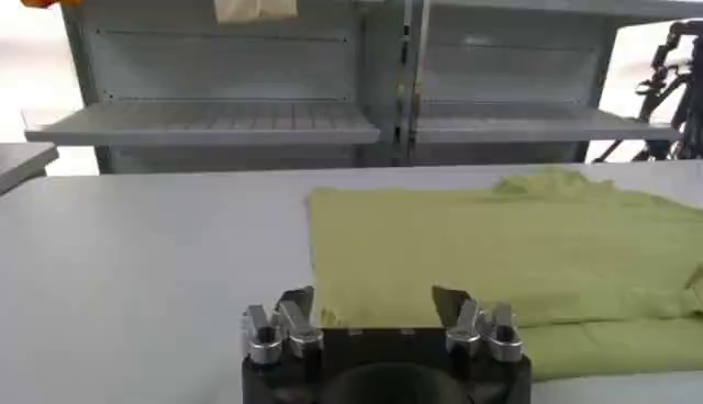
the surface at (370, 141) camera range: 102.5cm.
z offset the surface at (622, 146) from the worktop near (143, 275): 130.5cm.
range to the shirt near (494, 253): 37.2cm.
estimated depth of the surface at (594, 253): 38.2cm.
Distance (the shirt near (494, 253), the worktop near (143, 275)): 33.7cm.
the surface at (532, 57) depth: 138.4cm.
